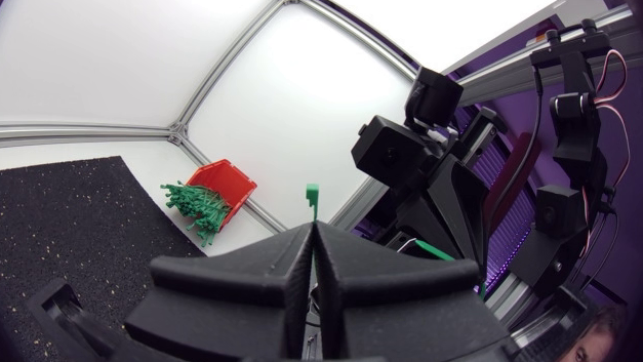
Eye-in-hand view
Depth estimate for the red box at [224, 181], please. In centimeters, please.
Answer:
72.6cm
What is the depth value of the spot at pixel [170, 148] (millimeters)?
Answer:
731mm
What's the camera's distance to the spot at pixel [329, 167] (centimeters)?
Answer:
82.3cm
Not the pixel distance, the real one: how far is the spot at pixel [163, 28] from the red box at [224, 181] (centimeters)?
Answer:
52.0cm
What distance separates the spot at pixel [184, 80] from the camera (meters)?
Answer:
0.658m
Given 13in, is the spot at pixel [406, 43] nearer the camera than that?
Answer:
no
